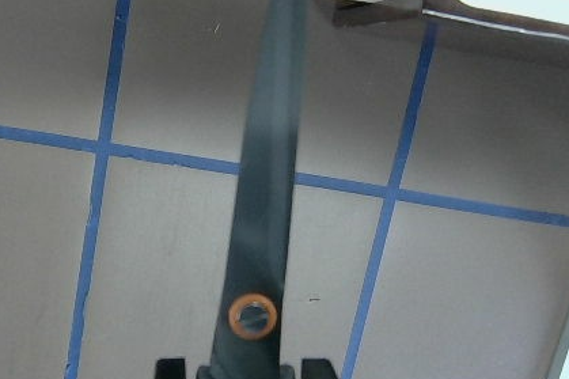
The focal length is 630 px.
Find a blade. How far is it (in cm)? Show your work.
Location: (242, 364)
Edges: (241, 165), (293, 170)
Size in pixels = √((293 - 241)² + (170 - 165)²) = 52 px
True size ≈ 1.2 cm
Distance from the camera = focal length × true size / size in pixels = 630 × 1.2 / 52 = 14.5 cm
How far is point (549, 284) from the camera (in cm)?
55.1
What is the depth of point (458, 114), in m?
0.509
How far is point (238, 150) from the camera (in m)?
0.500
